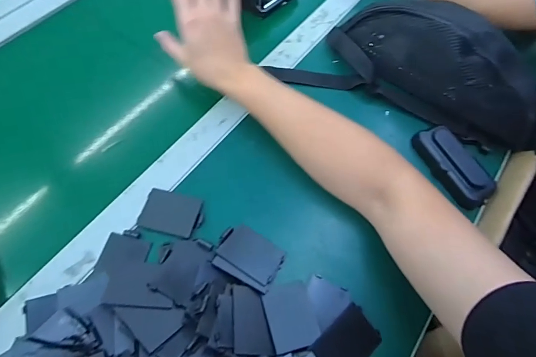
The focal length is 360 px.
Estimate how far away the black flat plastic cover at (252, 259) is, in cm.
37.4
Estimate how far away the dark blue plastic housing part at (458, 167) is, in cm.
43.4
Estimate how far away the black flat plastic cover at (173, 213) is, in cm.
39.2
